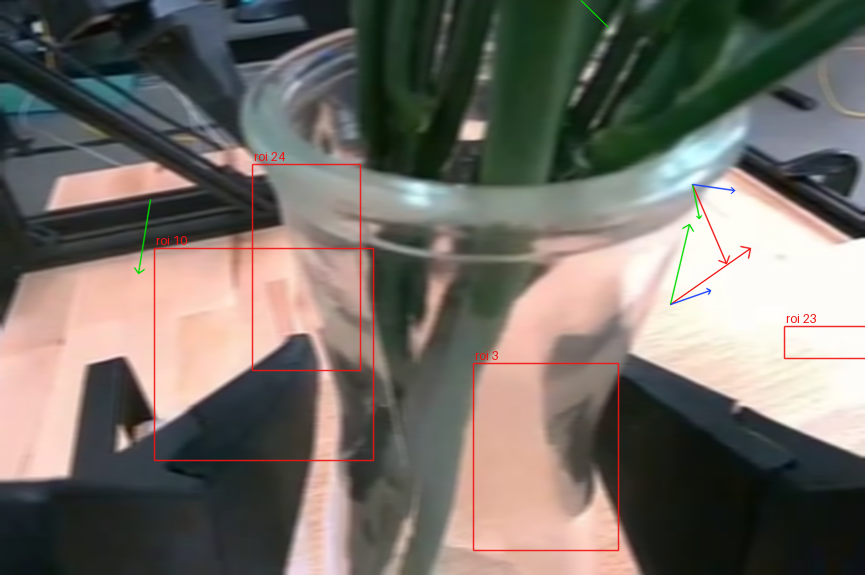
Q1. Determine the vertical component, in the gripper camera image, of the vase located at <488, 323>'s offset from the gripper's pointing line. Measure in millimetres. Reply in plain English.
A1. Seen from the wrist camera, the vase located at <488, 323> sits off the gripper axis vertically, at 27 millimetres up.

